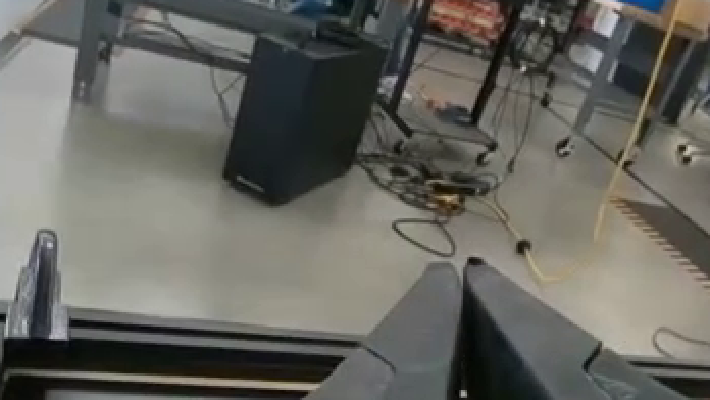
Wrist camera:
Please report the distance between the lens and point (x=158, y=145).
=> 102.2 in.
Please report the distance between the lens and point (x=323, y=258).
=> 86.5 in.
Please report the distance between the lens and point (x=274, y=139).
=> 91.0 in.
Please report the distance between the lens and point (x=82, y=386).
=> 12.4 in.
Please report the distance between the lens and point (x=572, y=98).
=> 185.5 in.
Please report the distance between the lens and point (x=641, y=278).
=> 109.3 in.
